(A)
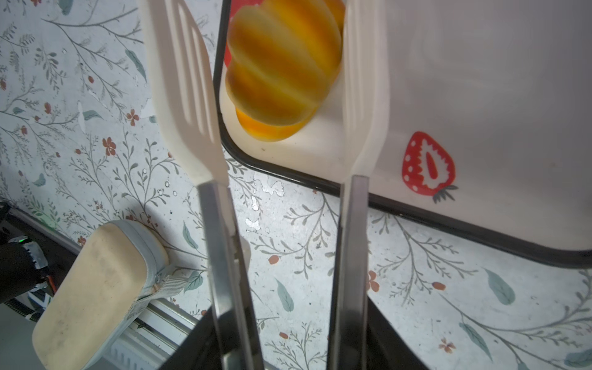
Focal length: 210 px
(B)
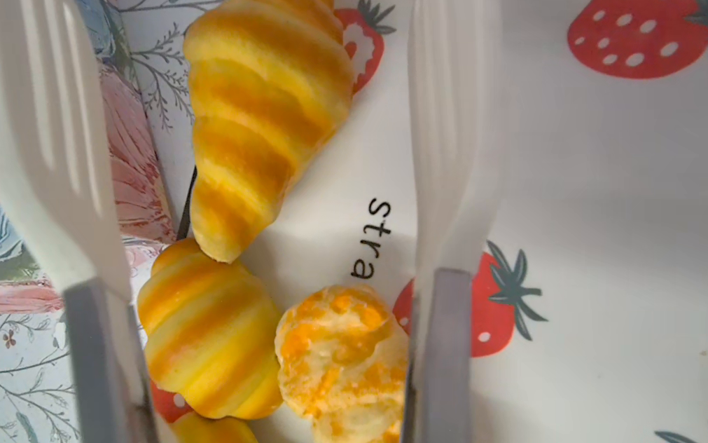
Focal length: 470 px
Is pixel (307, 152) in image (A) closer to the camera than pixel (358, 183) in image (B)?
yep
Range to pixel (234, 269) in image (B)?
0.221m
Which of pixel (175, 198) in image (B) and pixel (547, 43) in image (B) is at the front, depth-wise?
pixel (547, 43) in image (B)
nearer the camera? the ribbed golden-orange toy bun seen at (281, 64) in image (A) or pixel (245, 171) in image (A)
the ribbed golden-orange toy bun seen at (281, 64) in image (A)
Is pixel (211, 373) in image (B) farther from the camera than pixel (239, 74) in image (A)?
yep
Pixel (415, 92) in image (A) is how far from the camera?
0.130m
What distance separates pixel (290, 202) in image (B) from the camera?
0.253m
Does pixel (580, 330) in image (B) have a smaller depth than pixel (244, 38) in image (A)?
nope
